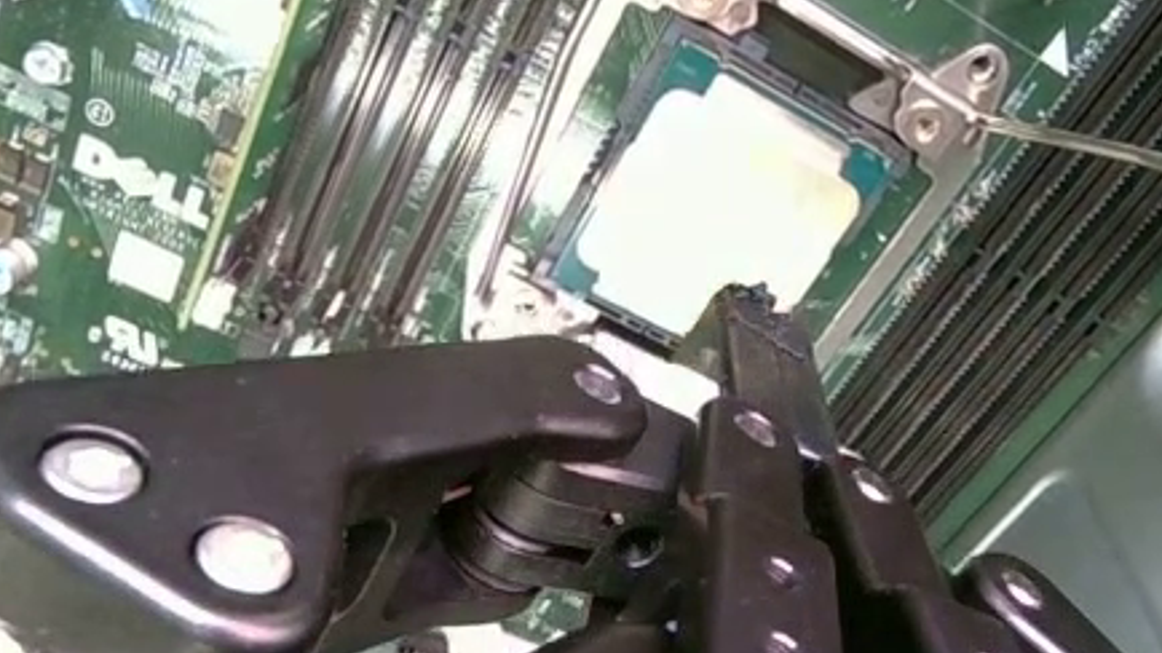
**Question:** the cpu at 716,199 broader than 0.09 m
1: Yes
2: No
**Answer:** 2

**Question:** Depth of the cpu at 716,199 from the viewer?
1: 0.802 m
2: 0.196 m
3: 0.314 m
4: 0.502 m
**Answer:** 2

